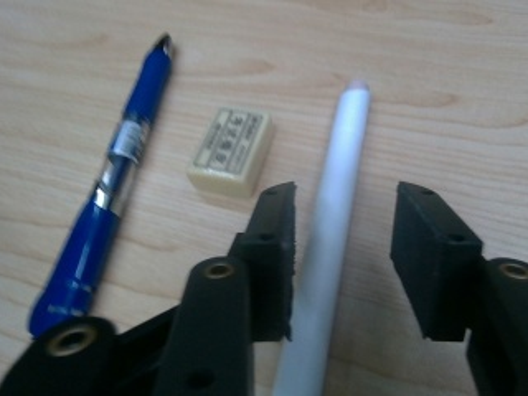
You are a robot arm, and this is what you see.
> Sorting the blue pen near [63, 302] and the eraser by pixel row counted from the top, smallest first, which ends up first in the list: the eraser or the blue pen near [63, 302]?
the eraser
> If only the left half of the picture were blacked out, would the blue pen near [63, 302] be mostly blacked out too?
yes
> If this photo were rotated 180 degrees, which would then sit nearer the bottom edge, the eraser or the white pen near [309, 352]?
the eraser
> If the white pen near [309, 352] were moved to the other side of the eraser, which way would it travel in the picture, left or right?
left
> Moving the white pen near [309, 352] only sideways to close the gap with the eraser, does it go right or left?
left
